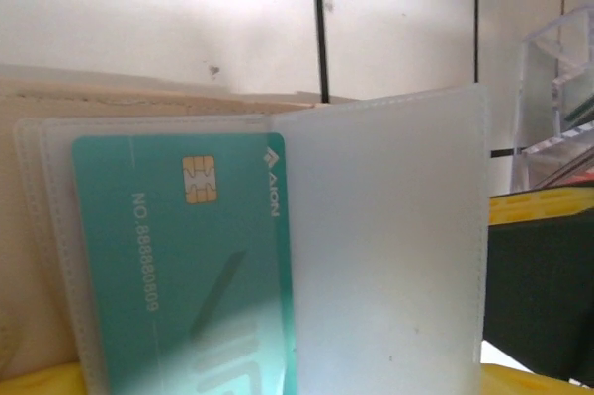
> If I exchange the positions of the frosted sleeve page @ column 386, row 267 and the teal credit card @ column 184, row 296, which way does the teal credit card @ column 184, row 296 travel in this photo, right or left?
Right
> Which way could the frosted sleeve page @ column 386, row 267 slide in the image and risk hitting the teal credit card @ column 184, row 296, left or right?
Left
